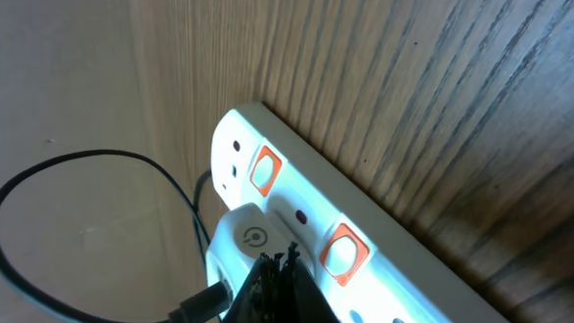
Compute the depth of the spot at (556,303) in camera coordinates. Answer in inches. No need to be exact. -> 4 inches
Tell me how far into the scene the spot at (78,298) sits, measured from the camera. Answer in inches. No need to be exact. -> 24 inches
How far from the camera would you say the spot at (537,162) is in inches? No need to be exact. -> 3 inches
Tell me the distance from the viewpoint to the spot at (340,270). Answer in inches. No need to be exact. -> 5 inches
